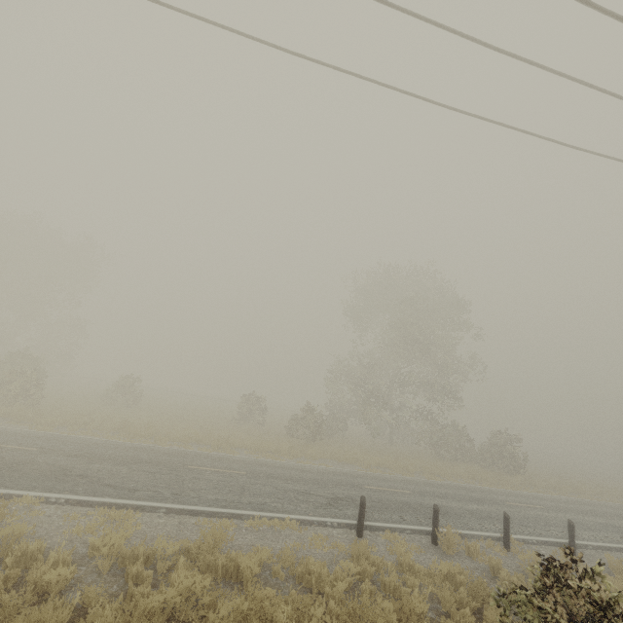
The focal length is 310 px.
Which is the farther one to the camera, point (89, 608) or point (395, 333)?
point (395, 333)

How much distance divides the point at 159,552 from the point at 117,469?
226 inches

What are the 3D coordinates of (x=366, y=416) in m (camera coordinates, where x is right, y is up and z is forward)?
(4.54, -8.63, 25.70)

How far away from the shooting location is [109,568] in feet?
19.0

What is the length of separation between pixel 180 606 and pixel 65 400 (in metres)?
24.2

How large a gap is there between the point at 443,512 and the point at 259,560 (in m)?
8.27

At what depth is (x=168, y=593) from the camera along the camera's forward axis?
481cm

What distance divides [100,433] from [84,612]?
1387 cm

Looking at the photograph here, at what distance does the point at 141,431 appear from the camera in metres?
17.8

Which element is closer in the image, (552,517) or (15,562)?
(15,562)

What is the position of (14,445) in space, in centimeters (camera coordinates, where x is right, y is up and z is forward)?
(-1055, -475, 1105)

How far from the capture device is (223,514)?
28.7ft

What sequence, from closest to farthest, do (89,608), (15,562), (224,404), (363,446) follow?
1. (89,608)
2. (15,562)
3. (363,446)
4. (224,404)

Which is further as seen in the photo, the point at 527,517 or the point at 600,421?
the point at 600,421

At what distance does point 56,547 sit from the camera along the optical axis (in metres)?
6.17

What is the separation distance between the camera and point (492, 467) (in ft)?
86.7

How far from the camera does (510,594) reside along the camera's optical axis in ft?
16.6

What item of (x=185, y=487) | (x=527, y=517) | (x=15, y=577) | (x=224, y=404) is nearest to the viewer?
(x=15, y=577)

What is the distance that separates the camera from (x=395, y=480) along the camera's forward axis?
16031mm
